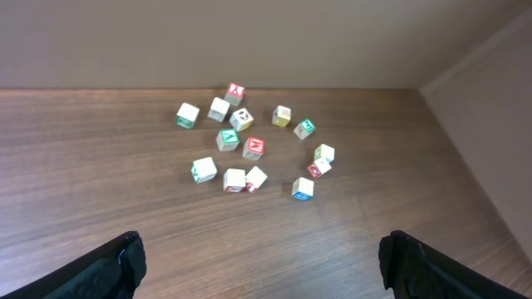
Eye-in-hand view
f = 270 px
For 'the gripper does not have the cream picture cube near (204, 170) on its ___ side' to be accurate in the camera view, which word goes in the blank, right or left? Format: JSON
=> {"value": "right"}
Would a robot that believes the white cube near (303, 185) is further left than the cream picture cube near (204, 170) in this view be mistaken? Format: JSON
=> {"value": "yes"}
